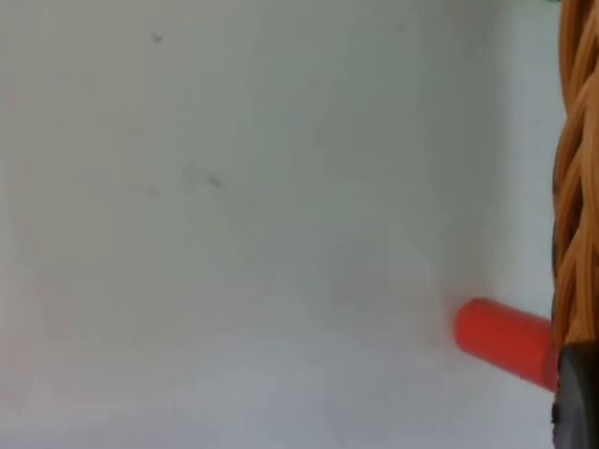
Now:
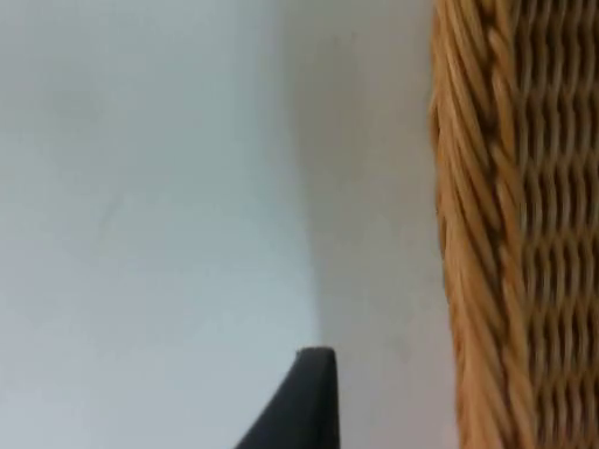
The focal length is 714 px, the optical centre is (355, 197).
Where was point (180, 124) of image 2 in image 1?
out of view
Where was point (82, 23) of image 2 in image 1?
out of view
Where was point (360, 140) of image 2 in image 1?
out of view
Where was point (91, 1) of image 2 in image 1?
out of view
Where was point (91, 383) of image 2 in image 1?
out of view
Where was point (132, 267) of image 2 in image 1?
out of view
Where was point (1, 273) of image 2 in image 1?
out of view
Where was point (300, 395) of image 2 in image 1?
on the gripper
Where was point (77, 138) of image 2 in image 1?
out of view
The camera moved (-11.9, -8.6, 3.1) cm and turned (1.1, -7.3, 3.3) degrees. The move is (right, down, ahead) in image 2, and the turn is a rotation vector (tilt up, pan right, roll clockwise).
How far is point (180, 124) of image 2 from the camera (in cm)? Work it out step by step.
Same point in image 1: out of view, so can't triangulate
Estimated depth ≈ 20.2 cm
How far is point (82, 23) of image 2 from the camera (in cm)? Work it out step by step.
Same point in image 1: out of view, so can't triangulate
Estimated depth ≈ 19.1 cm
